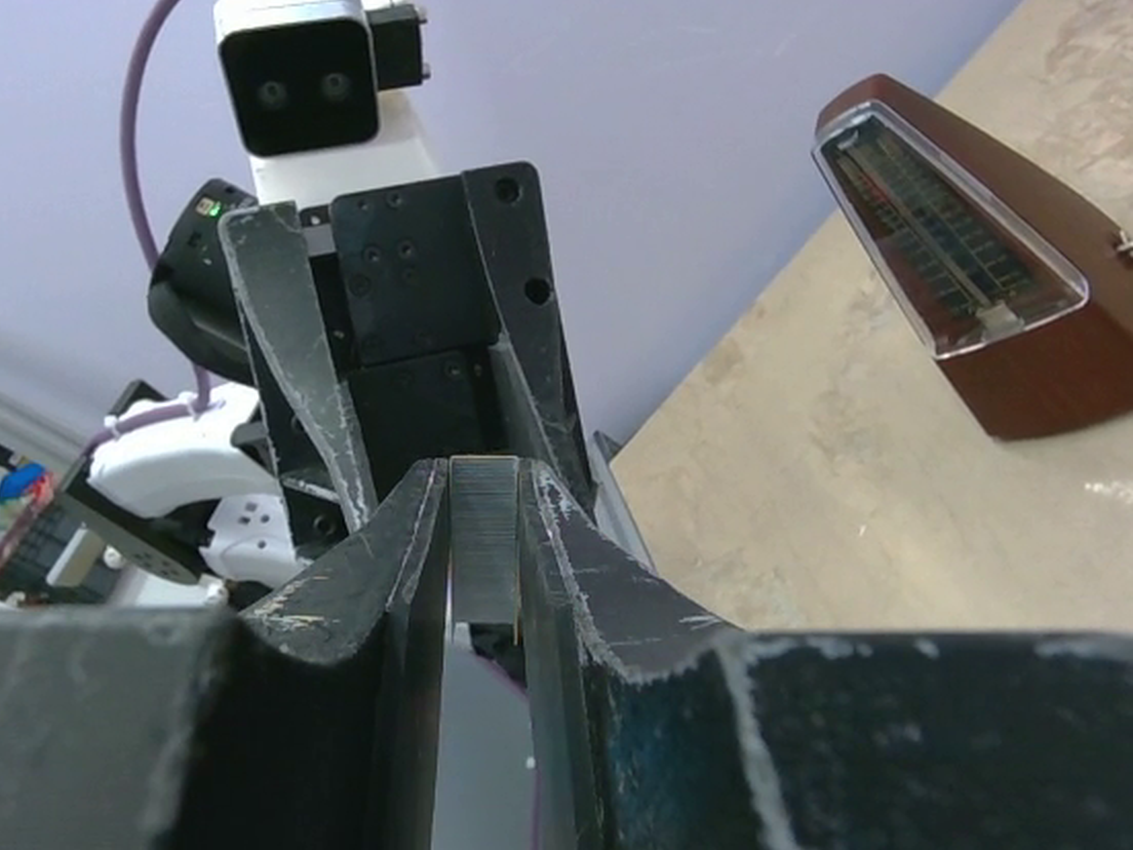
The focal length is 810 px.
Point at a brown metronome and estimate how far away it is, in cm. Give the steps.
Position in the image: (1006, 272)
Edge pixels: (902, 306), (1076, 193)
Span in the image = √((1076 - 902)² + (306 - 193)²) = 207 px
Real span ≈ 10.0 cm
Depth = focal length · real span / span in the image = 810 · 10.0 / 207 = 39.1 cm
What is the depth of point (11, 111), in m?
0.66
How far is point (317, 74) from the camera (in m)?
0.23
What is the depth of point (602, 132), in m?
0.70
